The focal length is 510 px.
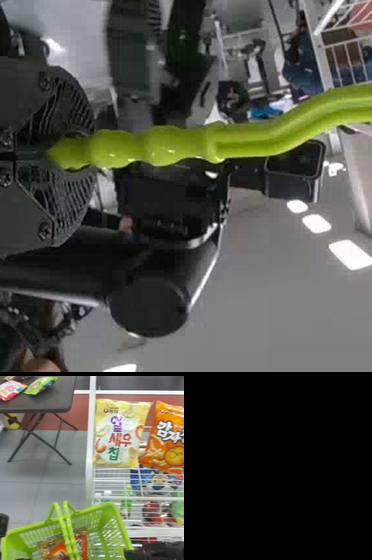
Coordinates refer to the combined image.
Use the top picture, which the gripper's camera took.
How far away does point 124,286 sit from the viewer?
1.432 feet

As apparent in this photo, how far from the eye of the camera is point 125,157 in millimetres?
169

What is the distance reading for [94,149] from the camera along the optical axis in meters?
0.169

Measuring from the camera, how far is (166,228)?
17.05 inches

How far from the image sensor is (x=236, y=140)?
161mm
